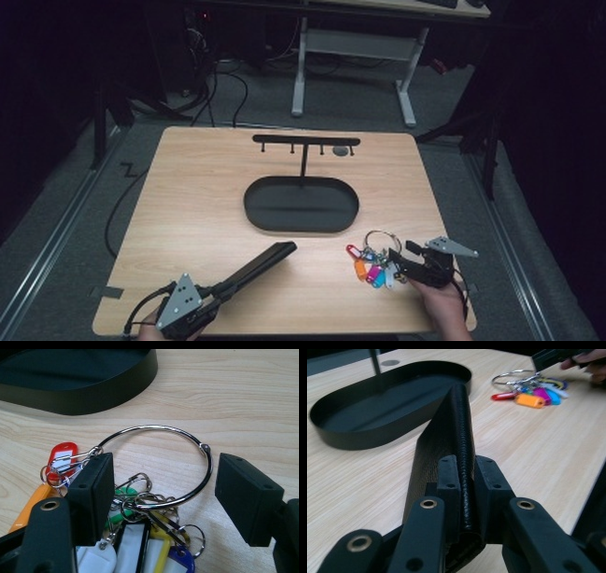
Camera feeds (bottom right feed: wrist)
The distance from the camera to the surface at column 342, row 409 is 340mm.
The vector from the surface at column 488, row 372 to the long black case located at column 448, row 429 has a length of 354mm.
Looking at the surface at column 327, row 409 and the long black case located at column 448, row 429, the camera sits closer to the long black case located at column 448, row 429.
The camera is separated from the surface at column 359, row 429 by 303mm.
